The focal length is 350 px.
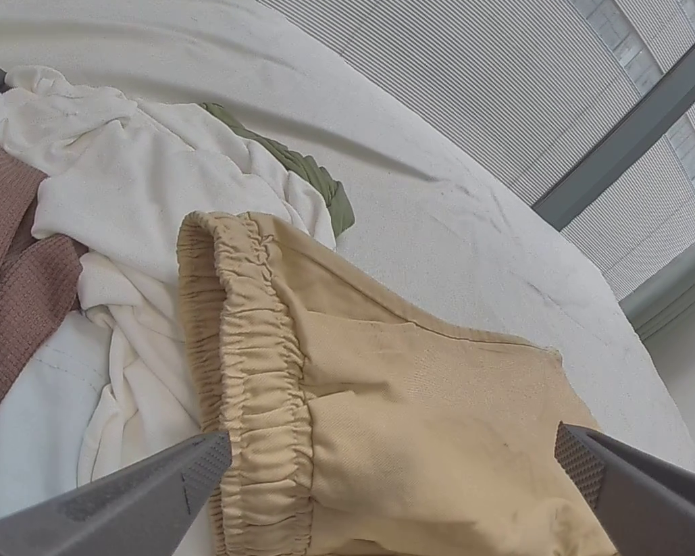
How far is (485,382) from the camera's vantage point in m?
0.301

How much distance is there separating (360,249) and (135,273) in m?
0.214

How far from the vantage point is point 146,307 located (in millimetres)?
130

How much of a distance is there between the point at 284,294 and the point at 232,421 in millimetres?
51

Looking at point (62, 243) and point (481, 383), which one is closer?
point (62, 243)

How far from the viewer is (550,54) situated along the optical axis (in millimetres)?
922

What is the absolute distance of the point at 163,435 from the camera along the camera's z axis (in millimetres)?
110

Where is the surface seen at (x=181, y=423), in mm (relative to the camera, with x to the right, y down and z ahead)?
(-61, 53, 117)

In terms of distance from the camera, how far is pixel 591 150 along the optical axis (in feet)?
3.776

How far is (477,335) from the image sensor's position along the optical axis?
1.115ft

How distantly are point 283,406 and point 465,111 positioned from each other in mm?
1243

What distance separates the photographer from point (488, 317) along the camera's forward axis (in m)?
0.384

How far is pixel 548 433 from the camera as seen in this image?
0.294 metres

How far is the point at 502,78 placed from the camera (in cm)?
101.6

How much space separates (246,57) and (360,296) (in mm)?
443

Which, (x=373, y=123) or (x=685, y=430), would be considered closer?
(x=373, y=123)

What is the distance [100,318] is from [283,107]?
360mm

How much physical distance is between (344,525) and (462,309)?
0.288 metres

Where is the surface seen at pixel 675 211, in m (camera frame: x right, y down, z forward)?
(1.492, -0.289, 1.172)

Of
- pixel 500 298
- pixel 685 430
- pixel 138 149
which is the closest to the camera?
pixel 138 149

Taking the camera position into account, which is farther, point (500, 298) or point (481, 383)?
point (500, 298)

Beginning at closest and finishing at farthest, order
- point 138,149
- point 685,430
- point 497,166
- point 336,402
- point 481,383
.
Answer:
point 336,402, point 138,149, point 481,383, point 685,430, point 497,166

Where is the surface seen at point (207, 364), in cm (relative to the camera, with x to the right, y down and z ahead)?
(-5.0, 3.1, 12.0)
